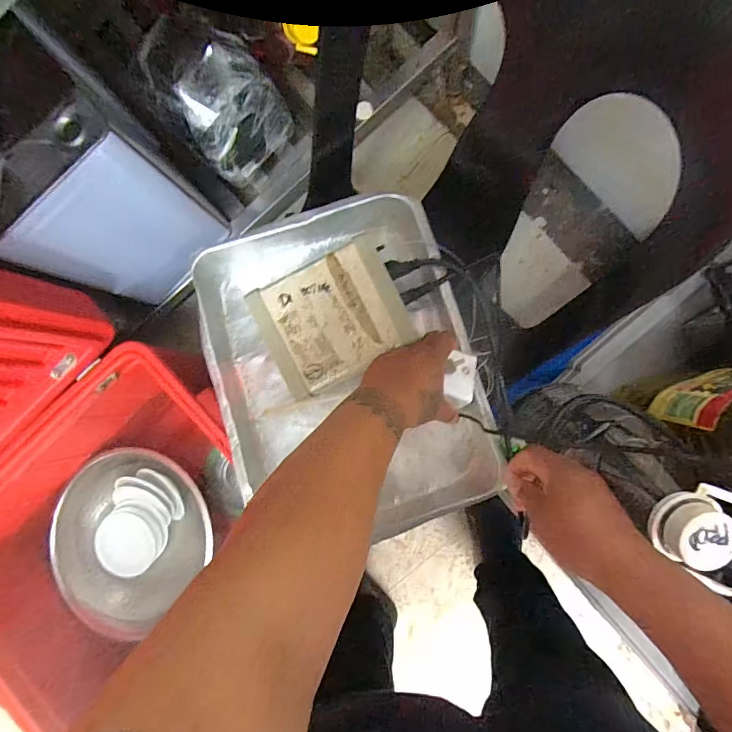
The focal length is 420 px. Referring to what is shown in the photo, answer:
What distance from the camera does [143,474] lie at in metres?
0.897

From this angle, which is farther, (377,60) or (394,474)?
(377,60)

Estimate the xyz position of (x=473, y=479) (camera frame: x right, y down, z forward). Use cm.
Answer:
(14.5, 15.4, 56.5)

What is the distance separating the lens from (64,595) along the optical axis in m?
0.861

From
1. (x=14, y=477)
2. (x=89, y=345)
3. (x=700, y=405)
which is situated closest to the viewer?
(x=700, y=405)

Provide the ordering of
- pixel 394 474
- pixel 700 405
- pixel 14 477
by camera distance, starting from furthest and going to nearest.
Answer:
pixel 14 477 > pixel 394 474 > pixel 700 405

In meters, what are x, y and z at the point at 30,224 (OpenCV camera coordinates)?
(-0.438, -0.185, 0.547)

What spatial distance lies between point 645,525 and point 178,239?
0.807 m

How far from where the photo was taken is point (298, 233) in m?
0.593

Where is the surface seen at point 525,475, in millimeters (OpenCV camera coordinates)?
(152, 104, 398)

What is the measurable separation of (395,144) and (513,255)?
38.6 centimetres

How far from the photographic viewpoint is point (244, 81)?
68.9cm

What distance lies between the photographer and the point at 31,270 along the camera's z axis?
0.587 m

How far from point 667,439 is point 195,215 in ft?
2.597

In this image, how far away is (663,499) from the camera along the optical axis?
0.363 meters

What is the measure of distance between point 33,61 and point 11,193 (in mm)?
192

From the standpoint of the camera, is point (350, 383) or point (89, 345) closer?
point (350, 383)

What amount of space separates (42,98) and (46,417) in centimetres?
48.2

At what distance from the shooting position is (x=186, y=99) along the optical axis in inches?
27.04

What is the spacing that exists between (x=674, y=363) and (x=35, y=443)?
1028 mm

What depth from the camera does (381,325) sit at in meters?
0.505

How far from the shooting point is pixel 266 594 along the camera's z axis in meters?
0.211

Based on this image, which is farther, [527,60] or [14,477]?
[14,477]
